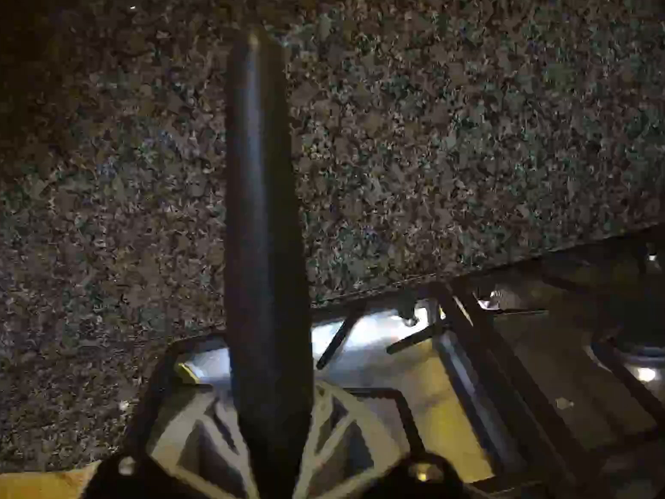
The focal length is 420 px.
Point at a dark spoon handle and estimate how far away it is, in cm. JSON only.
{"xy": [260, 216], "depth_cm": 10.2}
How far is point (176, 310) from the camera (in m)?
0.519
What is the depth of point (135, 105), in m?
0.415
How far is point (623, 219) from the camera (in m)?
0.468
